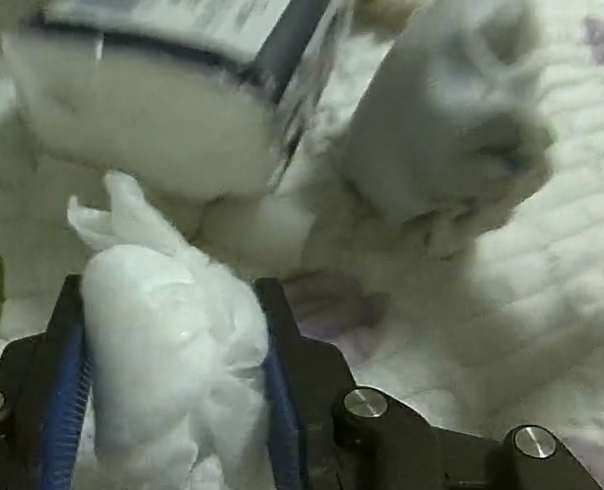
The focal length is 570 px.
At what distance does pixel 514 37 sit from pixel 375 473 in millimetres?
147

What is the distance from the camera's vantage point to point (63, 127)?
0.16 metres

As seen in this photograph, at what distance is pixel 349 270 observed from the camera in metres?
0.19

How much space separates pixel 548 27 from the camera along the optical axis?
0.30 metres

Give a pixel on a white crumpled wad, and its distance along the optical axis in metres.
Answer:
[166,352], 0.088 metres

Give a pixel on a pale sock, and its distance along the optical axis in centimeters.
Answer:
(462, 103), 15.4 centimeters

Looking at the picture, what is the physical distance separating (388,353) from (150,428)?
3.78 inches

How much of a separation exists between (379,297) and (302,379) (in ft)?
0.31

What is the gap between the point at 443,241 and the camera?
7.20 inches

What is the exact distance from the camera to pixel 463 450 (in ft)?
0.27

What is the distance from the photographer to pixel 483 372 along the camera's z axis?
16.8 centimetres

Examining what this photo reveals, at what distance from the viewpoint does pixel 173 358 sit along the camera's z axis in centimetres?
8.9

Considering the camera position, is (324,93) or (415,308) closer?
(415,308)

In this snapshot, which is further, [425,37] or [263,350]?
[425,37]

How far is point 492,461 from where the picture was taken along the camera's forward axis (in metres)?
0.08

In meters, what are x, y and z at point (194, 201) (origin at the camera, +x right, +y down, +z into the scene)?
(-0.032, -0.013, 0.169)

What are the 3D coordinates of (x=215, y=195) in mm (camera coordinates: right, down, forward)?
(-25, -14, 164)

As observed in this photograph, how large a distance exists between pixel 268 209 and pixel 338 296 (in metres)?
0.04

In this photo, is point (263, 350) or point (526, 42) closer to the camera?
point (263, 350)
